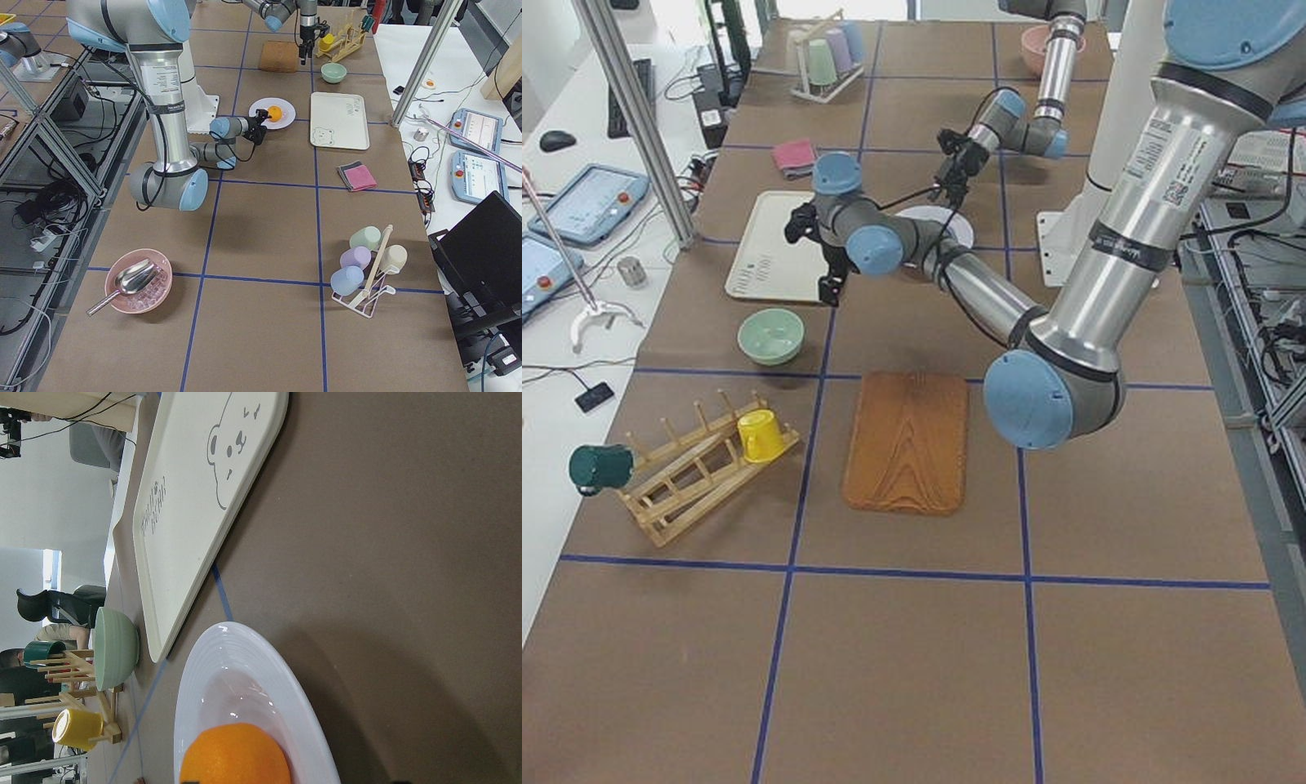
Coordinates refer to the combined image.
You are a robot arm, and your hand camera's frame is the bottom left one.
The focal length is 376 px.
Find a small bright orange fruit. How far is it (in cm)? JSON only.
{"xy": [235, 756], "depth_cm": 20.7}
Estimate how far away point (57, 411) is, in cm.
113.9
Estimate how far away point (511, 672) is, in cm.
12.4
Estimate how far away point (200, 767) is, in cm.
21.3
